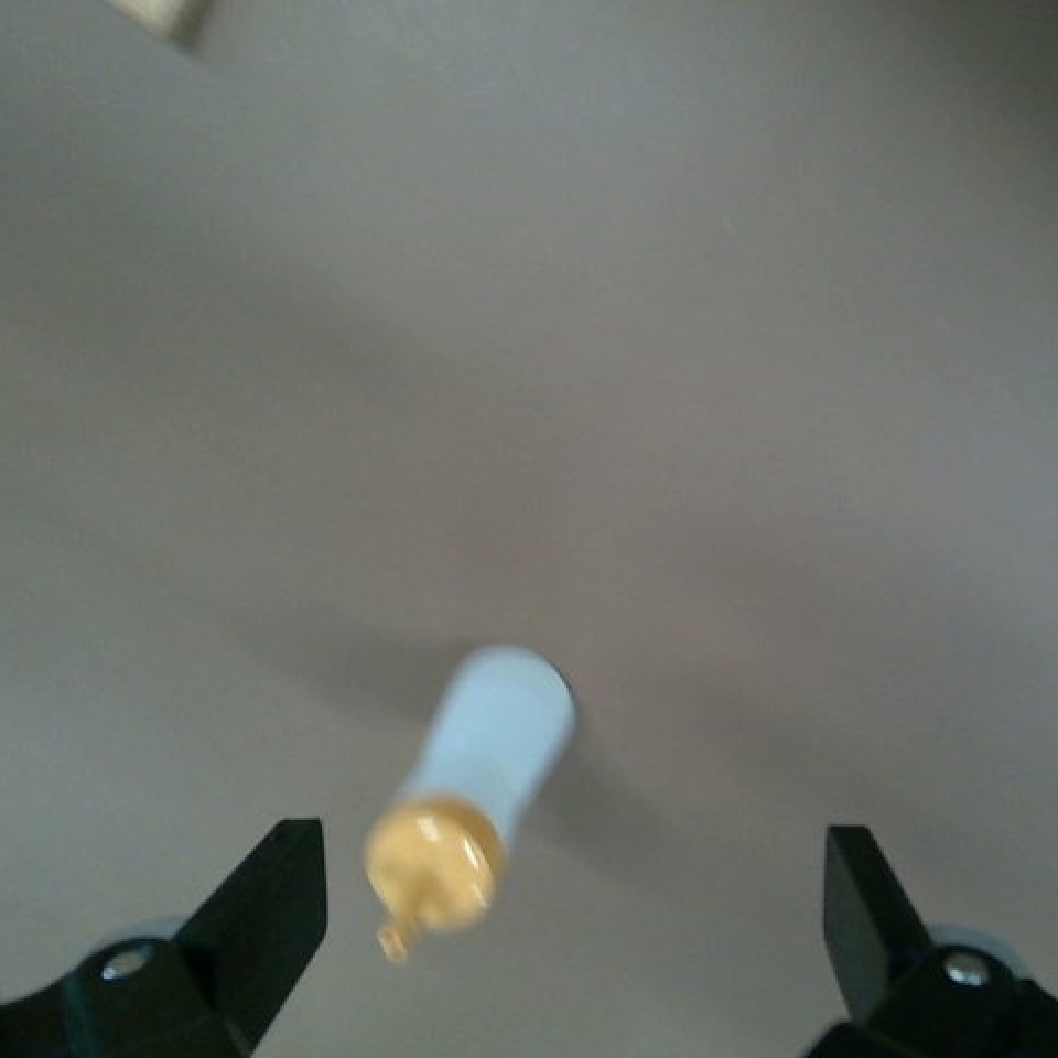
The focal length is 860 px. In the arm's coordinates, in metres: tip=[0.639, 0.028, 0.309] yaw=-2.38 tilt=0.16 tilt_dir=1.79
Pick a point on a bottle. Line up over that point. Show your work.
Bottle: at (439, 847)
Going straight down, the gripper lands at: (658, 502)
Error right in the image ≈ -0.083 m
Error up in the image ≈ -0.113 m
Image right, in the arm's axes = (cos(yaw), sin(yaw)) = (cos(-2.38), sin(-2.38)) = (-0.724, -0.690)
Image up, in the arm's axes = (-sin(yaw), cos(yaw)) = (0.690, -0.724)
Move = error right × image right + error up × image up = -0.083 × (-0.724, -0.690) + (-0.113) × (0.690, -0.724) = (-0.018, 0.139) m
Goal = tip + move = (0.639, 0.028) + (-0.018, 0.139) = (0.621, 0.167) m
Length of the move = √((-0.018)² + 0.139²) = 0.140 m
Lined up to begin with (within 0.02 m)? 0.140 ≥ 0.02, so no
